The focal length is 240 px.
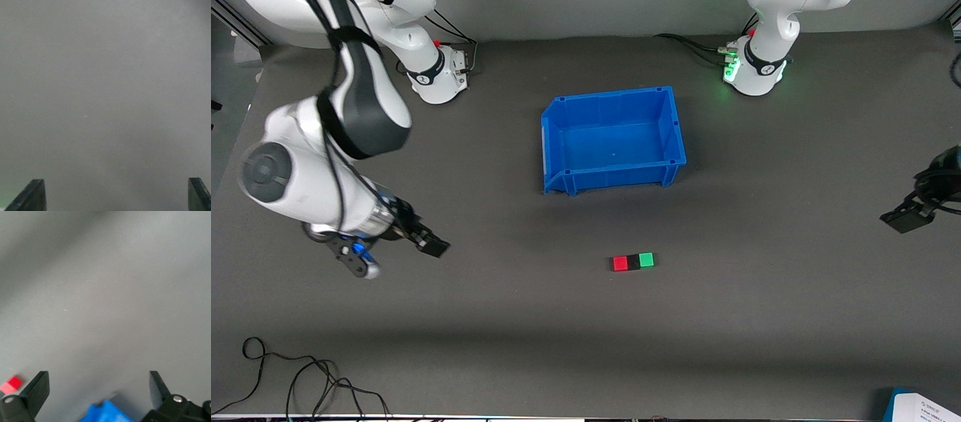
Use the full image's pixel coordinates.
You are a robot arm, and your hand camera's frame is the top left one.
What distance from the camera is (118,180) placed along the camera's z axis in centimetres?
63.4

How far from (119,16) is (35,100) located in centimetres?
30.5

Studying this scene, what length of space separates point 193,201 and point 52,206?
25.07 inches

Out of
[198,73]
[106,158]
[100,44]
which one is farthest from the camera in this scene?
[106,158]

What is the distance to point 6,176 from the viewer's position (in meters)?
0.721

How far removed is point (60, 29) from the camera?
616 mm

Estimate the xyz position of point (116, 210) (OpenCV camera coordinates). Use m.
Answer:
(0.031, 0.277, 0.648)

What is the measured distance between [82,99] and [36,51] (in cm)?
17.1

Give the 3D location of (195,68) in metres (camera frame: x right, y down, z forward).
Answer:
(0.208, -0.086, 0.543)

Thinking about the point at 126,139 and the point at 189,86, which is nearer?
the point at 189,86

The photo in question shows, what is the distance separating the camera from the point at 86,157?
0.648 meters

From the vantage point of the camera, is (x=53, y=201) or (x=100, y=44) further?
(x=53, y=201)

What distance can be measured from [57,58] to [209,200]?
22.28 inches

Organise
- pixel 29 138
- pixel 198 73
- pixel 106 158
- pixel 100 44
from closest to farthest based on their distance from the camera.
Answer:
pixel 198 73 → pixel 100 44 → pixel 106 158 → pixel 29 138

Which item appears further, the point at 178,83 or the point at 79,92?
the point at 79,92

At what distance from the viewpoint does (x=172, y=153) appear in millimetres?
586

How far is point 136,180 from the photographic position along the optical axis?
2.038 feet

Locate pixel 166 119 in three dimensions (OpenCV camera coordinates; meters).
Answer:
(0.148, 0.033, 0.578)

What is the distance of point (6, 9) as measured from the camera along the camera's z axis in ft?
2.123

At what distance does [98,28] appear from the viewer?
59.1cm

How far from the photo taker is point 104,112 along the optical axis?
61.7 centimetres

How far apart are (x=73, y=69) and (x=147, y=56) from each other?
185mm

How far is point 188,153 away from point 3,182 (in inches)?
20.56
